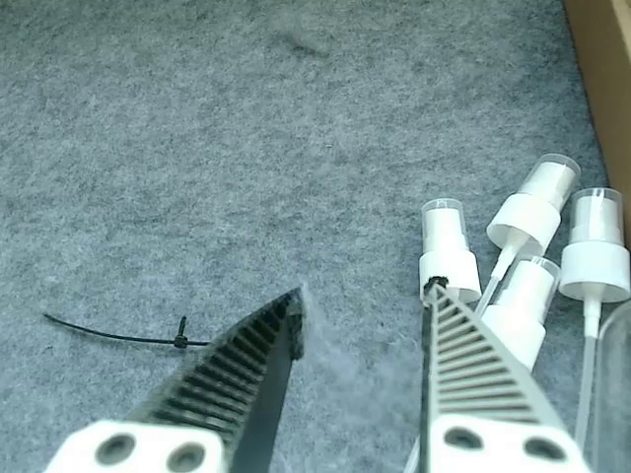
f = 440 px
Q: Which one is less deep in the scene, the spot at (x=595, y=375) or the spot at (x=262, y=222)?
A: The spot at (x=595, y=375)
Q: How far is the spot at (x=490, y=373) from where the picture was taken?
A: 9.0 cm
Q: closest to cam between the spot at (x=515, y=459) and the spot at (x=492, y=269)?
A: The spot at (x=515, y=459)
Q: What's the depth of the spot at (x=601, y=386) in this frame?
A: 16.2 cm
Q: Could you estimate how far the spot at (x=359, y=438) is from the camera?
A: 17.1 cm
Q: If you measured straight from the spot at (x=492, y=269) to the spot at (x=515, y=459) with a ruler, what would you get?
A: 12.7 cm
